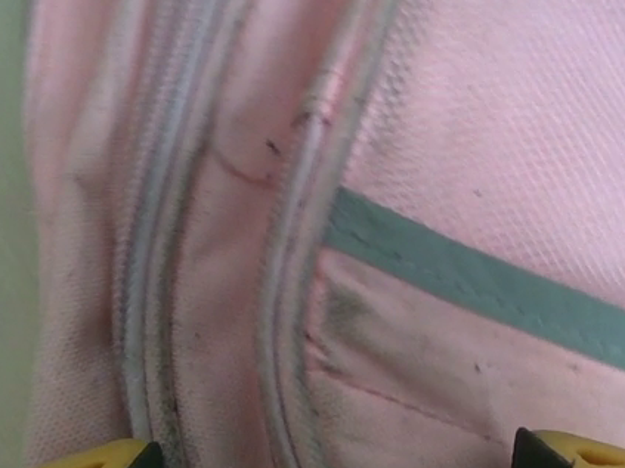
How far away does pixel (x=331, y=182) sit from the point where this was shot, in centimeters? Roughly 9.3 centimeters.
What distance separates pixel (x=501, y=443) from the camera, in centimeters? Roughly 9.7 centimeters.
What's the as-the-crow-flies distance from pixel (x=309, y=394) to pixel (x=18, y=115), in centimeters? Roughly 8.9 centimeters.
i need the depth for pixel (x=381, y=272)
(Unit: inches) Roughly 3.7 inches.
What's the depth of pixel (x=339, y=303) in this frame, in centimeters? Roughly 9.2 centimeters.
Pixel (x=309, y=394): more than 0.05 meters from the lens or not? Yep.
